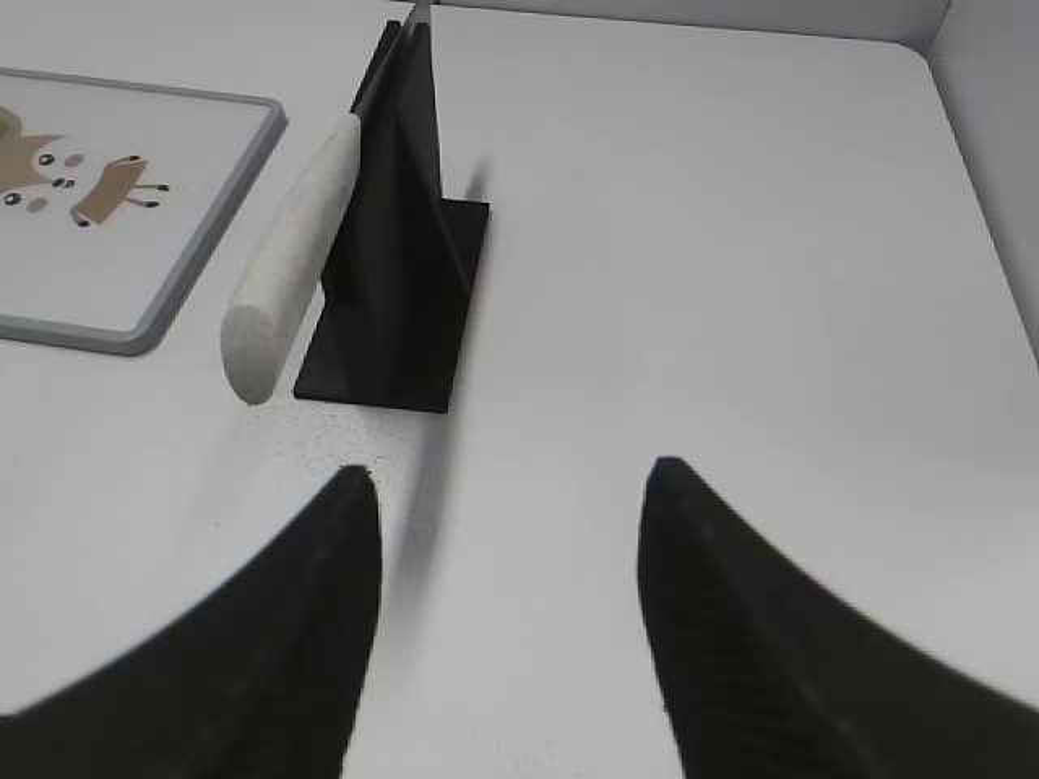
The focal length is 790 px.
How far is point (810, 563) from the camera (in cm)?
35.6
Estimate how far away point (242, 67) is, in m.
0.583
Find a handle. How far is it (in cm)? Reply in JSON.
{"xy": [280, 283], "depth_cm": 25.3}
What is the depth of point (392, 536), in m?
0.360
